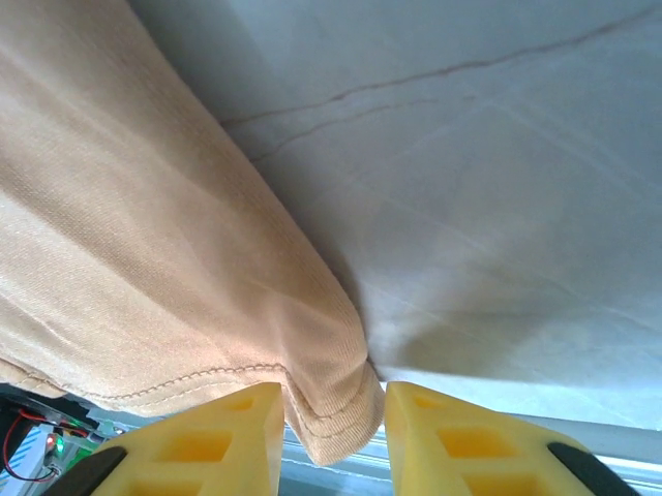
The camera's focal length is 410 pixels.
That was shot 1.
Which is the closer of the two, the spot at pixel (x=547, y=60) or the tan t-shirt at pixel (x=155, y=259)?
The spot at pixel (x=547, y=60).
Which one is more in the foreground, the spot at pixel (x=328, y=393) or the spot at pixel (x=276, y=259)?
The spot at pixel (x=276, y=259).
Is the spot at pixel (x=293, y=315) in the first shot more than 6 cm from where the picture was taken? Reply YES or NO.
YES.
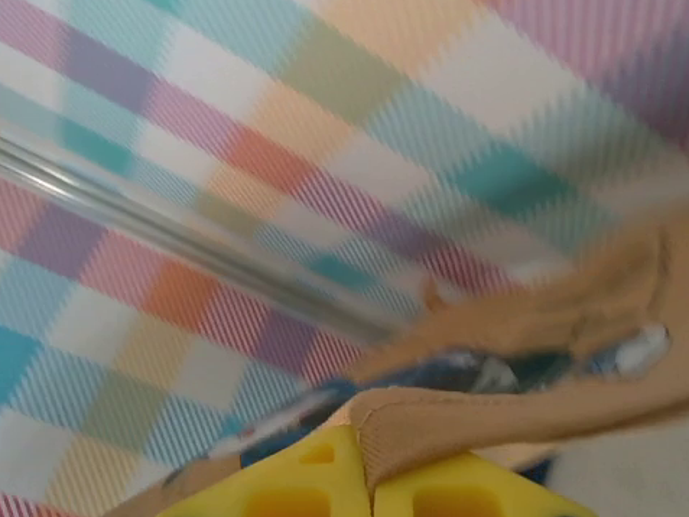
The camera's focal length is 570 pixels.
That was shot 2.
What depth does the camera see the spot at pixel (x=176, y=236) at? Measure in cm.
82.7 cm.
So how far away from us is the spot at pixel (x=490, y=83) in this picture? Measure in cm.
39.8 cm.
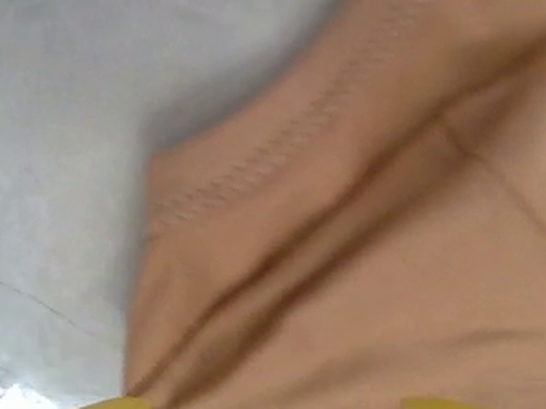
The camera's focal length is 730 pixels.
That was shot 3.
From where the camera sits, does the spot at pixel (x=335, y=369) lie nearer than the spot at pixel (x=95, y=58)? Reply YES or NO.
NO.
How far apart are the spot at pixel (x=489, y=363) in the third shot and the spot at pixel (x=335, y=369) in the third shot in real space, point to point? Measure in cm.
3.7 cm.
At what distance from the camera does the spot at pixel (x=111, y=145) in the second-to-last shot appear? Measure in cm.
66.7 cm.
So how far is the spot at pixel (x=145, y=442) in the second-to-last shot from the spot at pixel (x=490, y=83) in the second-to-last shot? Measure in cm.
63.7 cm.
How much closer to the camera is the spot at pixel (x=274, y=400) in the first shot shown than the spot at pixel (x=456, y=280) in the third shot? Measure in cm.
7.9 cm.
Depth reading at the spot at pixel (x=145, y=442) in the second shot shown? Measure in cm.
76.4 cm.
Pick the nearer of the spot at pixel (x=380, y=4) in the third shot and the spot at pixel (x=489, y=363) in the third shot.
The spot at pixel (x=380, y=4) in the third shot.
